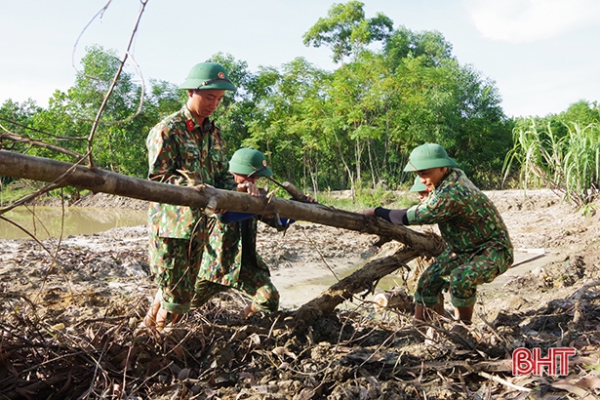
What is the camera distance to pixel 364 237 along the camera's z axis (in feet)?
36.5

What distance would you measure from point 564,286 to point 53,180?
515 centimetres

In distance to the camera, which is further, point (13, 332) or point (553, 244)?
point (553, 244)

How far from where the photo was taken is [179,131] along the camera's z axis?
282cm

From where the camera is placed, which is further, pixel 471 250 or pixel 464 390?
pixel 471 250

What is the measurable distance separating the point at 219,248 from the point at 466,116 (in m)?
24.8

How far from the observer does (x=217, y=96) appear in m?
2.90

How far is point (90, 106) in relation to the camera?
74.5ft

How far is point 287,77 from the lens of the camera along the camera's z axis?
70.3 ft

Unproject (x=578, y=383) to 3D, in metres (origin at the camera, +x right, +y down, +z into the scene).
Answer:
(1.31, 0.86, 2.13)

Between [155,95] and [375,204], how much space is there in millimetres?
14917

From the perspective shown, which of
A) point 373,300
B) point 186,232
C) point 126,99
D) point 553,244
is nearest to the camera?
point 186,232

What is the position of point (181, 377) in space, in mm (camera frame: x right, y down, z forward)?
(-622, 933, 2395)

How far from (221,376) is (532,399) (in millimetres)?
1539

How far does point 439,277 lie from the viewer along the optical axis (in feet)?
11.7

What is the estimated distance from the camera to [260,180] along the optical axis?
15.4 ft

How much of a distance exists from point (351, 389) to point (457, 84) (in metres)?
22.9

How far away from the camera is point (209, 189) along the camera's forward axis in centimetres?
234

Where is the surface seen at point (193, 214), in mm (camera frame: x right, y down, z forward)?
(-639, 85, 2730)

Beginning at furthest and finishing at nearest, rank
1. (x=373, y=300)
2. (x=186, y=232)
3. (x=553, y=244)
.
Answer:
(x=553, y=244)
(x=373, y=300)
(x=186, y=232)

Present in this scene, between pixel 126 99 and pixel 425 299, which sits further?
pixel 126 99

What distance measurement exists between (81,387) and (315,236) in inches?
339

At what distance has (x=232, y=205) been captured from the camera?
2504 mm
